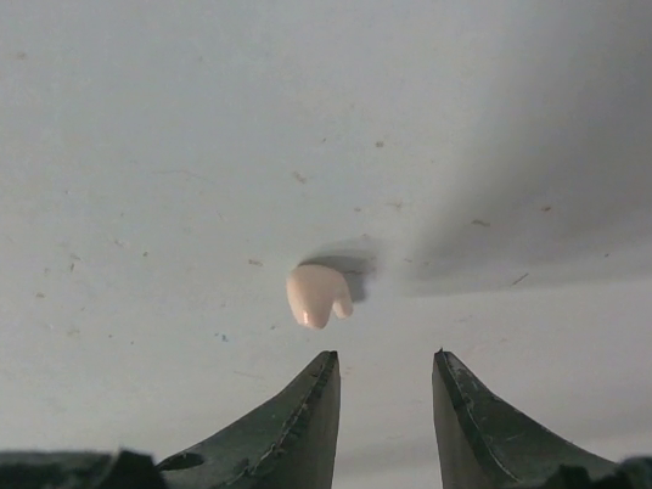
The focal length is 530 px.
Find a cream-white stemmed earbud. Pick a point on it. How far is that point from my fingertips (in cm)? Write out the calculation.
Where the fingertips would meet: at (385, 354), depth ≈ 14.9 cm
Cream-white stemmed earbud: at (316, 285), depth ≈ 14.7 cm
Forward = object depth - fingertip depth = 14.7 - 14.9 = -0.2 cm
Right of the fingertips ≈ -1.9 cm
Down from the fingertips ≈ -2.0 cm
Total distance = √(forward² + right² + down²) = √((-0.2)² + (-1.9)² + (-2.0)²) = 2.8 cm
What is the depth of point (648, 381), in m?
0.293
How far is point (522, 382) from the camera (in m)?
0.268
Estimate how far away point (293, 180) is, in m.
0.118
